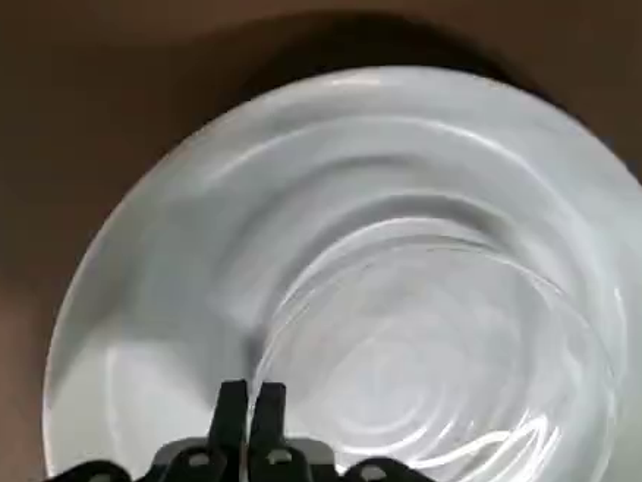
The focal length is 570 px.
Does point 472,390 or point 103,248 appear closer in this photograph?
point 103,248

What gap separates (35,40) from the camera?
5.50 inches

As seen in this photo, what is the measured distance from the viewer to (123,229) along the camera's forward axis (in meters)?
0.14

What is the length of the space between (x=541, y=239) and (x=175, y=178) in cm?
10.9

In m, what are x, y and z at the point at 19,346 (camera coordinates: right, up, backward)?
(-0.084, -0.029, -0.154)

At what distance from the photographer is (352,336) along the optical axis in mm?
170

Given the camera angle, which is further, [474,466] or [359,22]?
[474,466]

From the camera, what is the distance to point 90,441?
156 millimetres

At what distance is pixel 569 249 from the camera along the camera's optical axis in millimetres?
175

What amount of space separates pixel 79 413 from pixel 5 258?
47 mm

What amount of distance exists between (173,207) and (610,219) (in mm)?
125

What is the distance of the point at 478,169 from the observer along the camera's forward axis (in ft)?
0.54

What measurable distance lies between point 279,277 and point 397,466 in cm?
6.9

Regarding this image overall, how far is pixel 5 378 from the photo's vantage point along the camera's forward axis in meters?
0.15

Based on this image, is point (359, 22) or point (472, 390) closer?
point (359, 22)

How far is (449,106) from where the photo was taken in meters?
0.15

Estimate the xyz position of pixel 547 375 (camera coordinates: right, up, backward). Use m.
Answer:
(0.071, -0.042, -0.184)

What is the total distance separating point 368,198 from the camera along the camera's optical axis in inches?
6.38

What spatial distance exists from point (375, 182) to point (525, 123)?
0.143 ft

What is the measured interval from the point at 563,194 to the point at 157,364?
126mm

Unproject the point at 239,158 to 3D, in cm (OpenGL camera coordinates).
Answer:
(-2.2, 2.2, -14.8)
